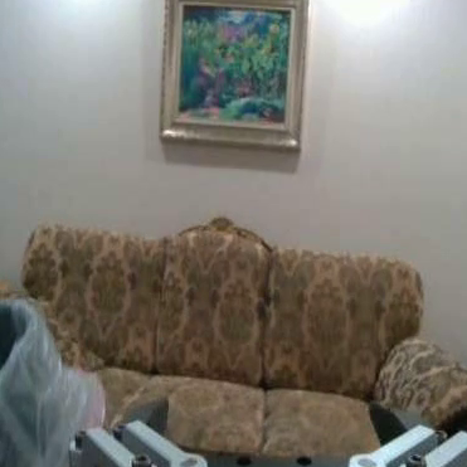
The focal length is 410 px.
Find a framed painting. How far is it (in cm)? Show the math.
Location: (234, 63)
Edge pixels: (163, 60), (305, 69)
Size in the image = sqrt((305 - 163)^2 + (69 - 60)^2) = 142 px
Actual size: about 80.2 cm
Depth = focal length * actual size / size in the image = 410 * 80.2 / 142 = 231.6 cm
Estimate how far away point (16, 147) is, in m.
2.456
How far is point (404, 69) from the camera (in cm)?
222.9
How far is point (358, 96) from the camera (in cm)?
226.3
